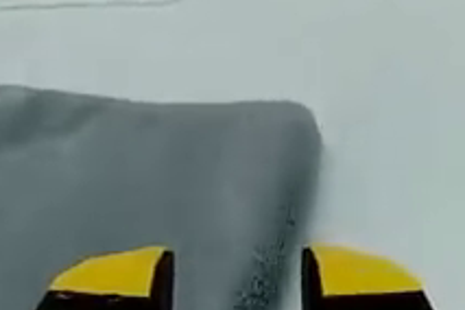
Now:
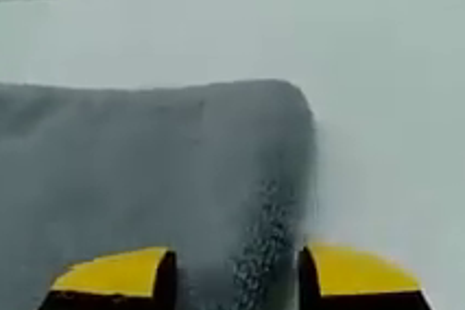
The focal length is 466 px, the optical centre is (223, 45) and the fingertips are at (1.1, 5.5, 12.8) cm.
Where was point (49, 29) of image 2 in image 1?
[80, 39]
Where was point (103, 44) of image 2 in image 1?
[134, 57]
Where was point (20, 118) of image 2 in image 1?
[63, 122]
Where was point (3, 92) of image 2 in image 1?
[38, 95]
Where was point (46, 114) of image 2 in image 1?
[82, 119]
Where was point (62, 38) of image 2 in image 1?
[86, 46]
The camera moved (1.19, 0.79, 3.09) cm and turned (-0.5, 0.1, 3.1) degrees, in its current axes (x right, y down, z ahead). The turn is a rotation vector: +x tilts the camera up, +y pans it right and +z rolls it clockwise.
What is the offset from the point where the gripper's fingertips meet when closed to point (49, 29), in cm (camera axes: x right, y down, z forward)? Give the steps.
Match in image 1: (80, 39)
Lens distortion: too large to triangulate
Estimated depth ~ 29.6 cm
Right of the camera ~ -11.6 cm
Down from the camera ~ -1.0 cm
Offset = (right, down, depth) - fingertips = (-11.6, -1.0, 29.6) - (1.1, 5.5, 12.8) = (-12.7, -6.5, 16.8) cm
Between the fingers? no
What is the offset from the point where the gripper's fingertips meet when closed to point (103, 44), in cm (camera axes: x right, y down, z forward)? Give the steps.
Match in image 1: (134, 57)
Lens distortion: small
Corrected for the turn = (134, 57) rotated by (0.5, -0.1, -3.1) degrees = (134, 58)
Shift in x = 134 - 103 = 31 px
Pixels from centre = 134 - 223 = -89 px
Depth = (focal length * move right - pixels from centre * move ahead) / shift = (466 * 1.19 - (-89) * 3.09) / 31 = (554.54 - (-275.01)) / 31 = 829.55 / 31 = 26.8 cm
Right of the camera = (x - centre x) * depth / focal length = (103 - 223) * 26.8 / 466 = -6.9 cm
Down from the camera = (y - centre y) * depth / focal length = (44 - 45) * 26.8 / 466 = -0.1 cm
Offset = (right, down, depth) - fingertips = (-6.9, -0.1, 26.8) - (1.1, 5.5, 12.8) = (-8.0, -5.6, 14.0) cm
Between the fingers? no
